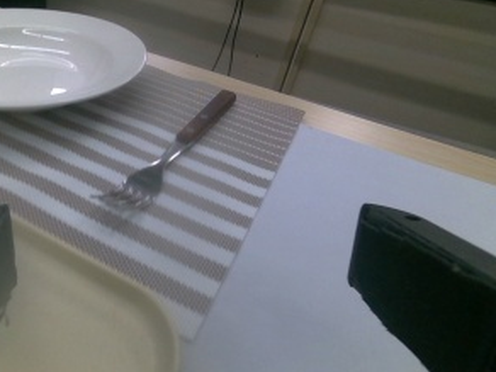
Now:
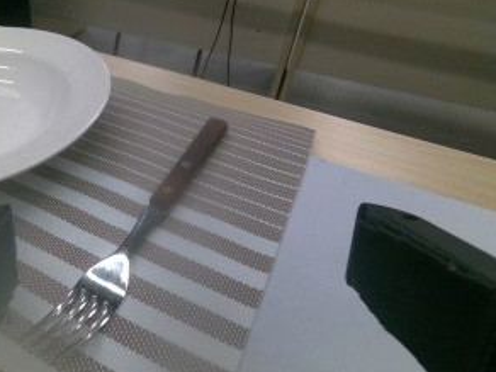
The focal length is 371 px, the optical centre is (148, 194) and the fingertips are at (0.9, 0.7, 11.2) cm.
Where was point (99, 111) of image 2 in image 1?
[139, 69]
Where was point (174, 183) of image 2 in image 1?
[194, 126]
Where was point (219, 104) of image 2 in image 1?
[227, 88]
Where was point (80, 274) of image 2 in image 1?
[125, 177]
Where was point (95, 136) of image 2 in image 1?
[128, 96]
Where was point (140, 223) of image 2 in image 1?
[168, 151]
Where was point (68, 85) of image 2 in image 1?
[111, 55]
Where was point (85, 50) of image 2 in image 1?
[125, 32]
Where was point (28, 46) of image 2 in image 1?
[80, 27]
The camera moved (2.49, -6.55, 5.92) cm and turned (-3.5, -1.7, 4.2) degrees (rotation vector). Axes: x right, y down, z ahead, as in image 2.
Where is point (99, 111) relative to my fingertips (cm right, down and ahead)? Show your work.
Match in image 1: (139, 69)
Lens distortion: small
Without the rotation = (139, 69) rotated by (3.5, 1.7, -4.2) degrees = (140, 44)
Parallax in y = 44 − 111 = -67 px
Pixels from centre = 44 − 194 = -150 px
Depth = (focal length × move down − pixels from centre × move ahead) ÷ parallax = (371 × (-6.55) − (-150) × 5.92) ÷ (-67) = (-2430.05 − (-888)) ÷ (-67) = -1542.05 ÷ (-67) = 23.0 cm
Right of the camera = (x − centre x) × depth ÷ focal length = (99 − 148) × 23.0 ÷ 371 = -3.0 cm
Down from the camera = (y − centre y) × depth ÷ focal length = (111 − 194) × 23.0 ÷ 371 = -5.1 cm
From the fingertips = (right, down, depth) − fingertips = (-3.0, -5.1, 23.0) − (0.9, 0.7, 11.2) = (-3.9, -5.8, 11.8) cm
Between the fingers? no
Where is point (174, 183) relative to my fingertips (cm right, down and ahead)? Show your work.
Match in image 1: (194, 126)
Lens distortion: small
Without the rotation = (194, 126) rotated by (3.5, 1.7, -4.2) degrees = (200, 98)
Parallax in y = 98 − 183 = -85 px
Pixels from centre = 98 − 194 = -96 px
Depth = (focal length × move down − pixels from centre × move ahead) ÷ parallax = (371 × (-6.55) − (-96) × 5.92) ÷ (-85) = (-2430.05 − (-568.32)) ÷ (-85) = -1861.73 ÷ (-85) = 21.9 cm
Right of the camera = (x − centre x) × depth ÷ focal length = (174 − 148) × 21.9 ÷ 371 = 1.5 cm
Down from the camera = (y − centre y) × depth ÷ focal length = (183 − 194) × 21.9 ÷ 371 = -0.6 cm
From the fingertips = (right, down, depth) − fingertips = (1.5, -0.6, 21.9) − (0.9, 0.7, 11.2) = (0.6, -1.3, 10.7) cm
Between the fingers? no
